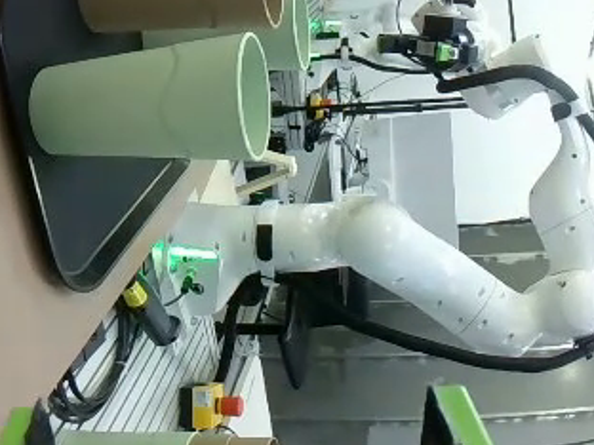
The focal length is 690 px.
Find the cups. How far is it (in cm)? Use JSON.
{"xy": [149, 97], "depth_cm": 42.8}
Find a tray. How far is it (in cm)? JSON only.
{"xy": [58, 221], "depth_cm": 52.0}
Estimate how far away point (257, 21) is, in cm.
49.6
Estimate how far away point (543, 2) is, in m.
3.180
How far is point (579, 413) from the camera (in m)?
3.430
